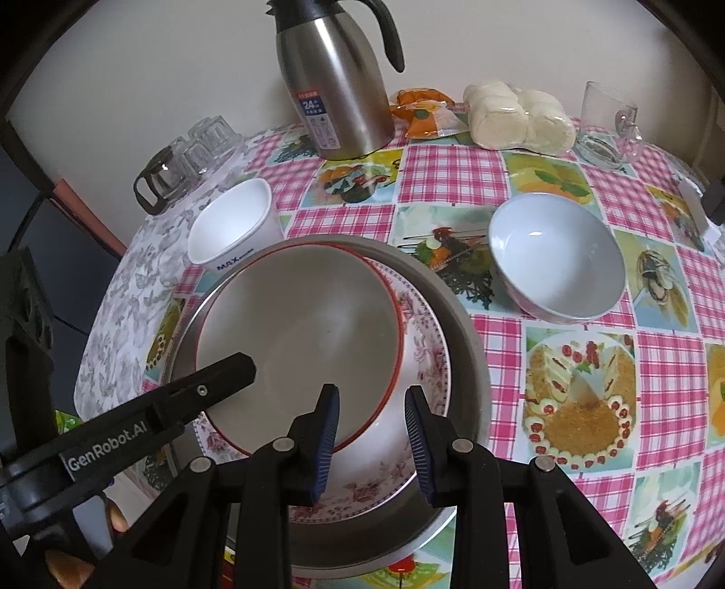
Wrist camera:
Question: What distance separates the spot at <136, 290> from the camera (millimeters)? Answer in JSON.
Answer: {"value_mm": 363}

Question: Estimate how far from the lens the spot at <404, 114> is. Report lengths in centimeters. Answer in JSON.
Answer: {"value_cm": 31.3}

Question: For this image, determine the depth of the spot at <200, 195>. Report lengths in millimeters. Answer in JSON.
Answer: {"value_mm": 427}

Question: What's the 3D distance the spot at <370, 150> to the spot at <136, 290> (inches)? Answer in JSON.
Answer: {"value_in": 17.7}

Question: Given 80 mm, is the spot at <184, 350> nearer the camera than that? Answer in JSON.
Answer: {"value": false}

